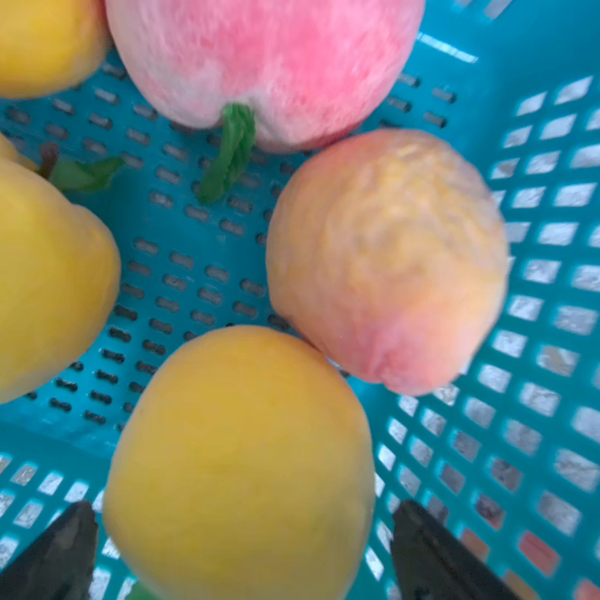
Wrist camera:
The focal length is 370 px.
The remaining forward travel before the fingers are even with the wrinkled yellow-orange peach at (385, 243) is 2.0 centimetres.
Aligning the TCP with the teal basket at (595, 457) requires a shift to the right.
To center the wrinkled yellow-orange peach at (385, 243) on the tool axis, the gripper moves 3.2 centimetres to the right and 6.3 centimetres up.
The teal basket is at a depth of 8.1 centimetres.
